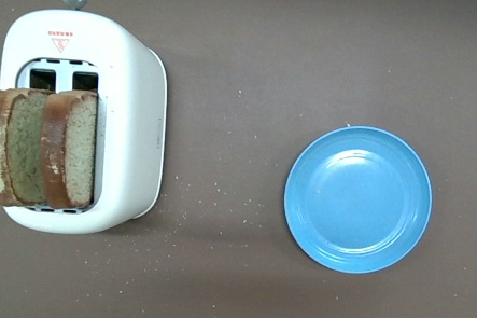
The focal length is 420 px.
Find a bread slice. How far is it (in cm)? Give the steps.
Position in the image: (68, 133)
Edge pixels: (64, 207), (70, 90)
Size in the image = sqrt((70 - 64)^2 + (207 - 90)^2) = 117 px
Real size ≈ 10.0 cm
Depth = focal length * real size / size in the image = 420 * 10.0 / 117 = 35.9 cm
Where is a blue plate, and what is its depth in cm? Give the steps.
Position in the image: (358, 187)
Edge pixels: (305, 252), (410, 147)
Size in the image = sqrt((410 - 305)^2 + (252 - 147)^2) = 148 px
Real size ≈ 19.7 cm
Depth = focal length * real size / size in the image = 420 * 19.7 / 148 = 55.9 cm
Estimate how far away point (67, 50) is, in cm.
40.0
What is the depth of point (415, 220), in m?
0.572
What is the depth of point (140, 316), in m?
0.583
